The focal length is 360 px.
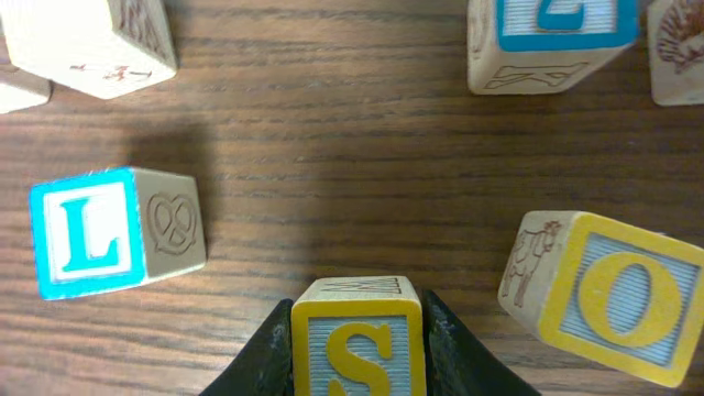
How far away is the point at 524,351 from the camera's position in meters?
0.105

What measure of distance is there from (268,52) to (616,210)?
118mm

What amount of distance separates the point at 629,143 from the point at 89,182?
0.150 m

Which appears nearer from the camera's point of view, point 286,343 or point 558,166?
point 286,343

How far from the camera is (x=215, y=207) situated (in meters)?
0.118

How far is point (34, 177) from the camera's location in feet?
0.414

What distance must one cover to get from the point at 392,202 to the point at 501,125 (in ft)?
0.133

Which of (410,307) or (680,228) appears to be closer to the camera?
(410,307)

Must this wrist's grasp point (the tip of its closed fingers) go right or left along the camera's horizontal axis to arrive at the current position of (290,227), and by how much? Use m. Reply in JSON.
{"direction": "left", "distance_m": 0.018}

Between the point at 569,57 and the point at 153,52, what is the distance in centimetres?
11.6

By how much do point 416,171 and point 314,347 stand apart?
5.9 centimetres

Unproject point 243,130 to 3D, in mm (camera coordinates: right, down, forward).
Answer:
(-35, -22, 118)

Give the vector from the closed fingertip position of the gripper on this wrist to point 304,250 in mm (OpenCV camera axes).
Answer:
(-14, -18, 19)

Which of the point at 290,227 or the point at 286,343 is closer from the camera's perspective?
the point at 286,343

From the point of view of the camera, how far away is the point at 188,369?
116mm

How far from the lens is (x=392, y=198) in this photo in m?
0.111

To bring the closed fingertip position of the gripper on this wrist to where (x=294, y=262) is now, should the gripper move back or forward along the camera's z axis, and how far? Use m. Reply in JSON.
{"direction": "forward", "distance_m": 0.019}

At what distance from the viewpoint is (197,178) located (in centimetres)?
11.9

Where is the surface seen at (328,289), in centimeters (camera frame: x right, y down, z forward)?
(-0.5, 2.5, 9.4)

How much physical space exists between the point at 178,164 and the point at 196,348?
6.1 cm

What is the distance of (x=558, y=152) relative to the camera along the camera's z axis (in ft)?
0.348

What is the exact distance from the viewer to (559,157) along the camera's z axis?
0.348 feet

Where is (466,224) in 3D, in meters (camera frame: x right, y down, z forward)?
(0.036, 0.009, 0.108)

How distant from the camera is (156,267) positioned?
0.091 meters

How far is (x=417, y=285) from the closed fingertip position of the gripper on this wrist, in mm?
27
